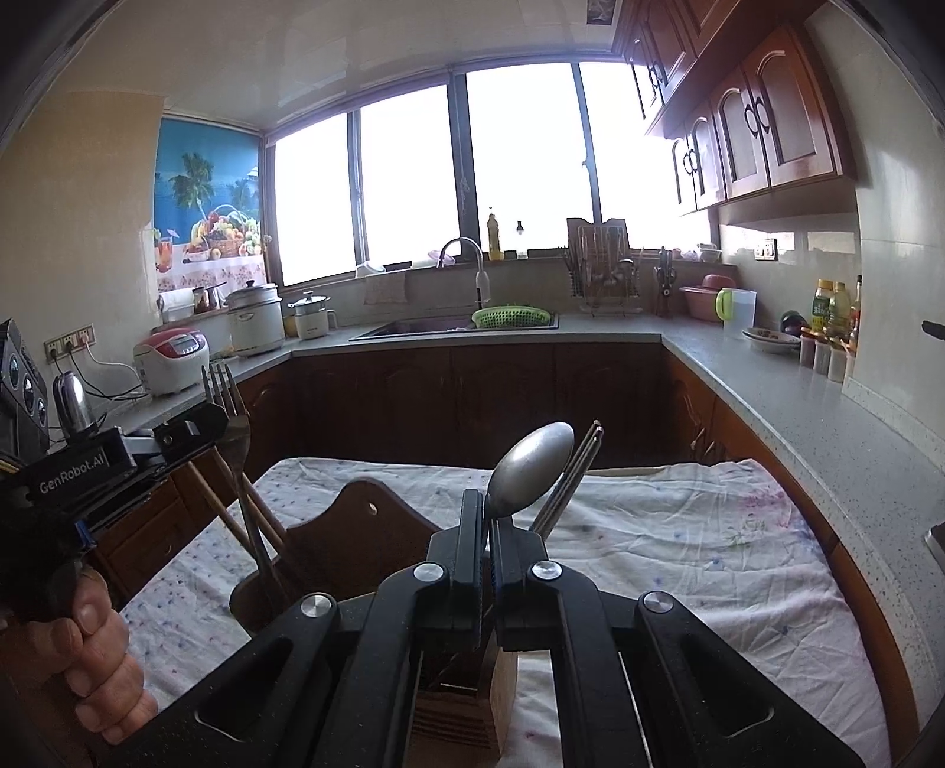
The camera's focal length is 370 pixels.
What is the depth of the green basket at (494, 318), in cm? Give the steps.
Real size ≈ 28.9 cm
Edge pixels: (472, 319), (550, 314)
Size in the image = √((550 − 472)² + (319 − 314)²) = 78 px
Distance from the camera = focal length × real size ÷ size in the image = 370 × 28.9 ÷ 78 = 137.1 cm
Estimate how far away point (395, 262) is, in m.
1.861
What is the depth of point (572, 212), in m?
1.598
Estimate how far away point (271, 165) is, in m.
1.734
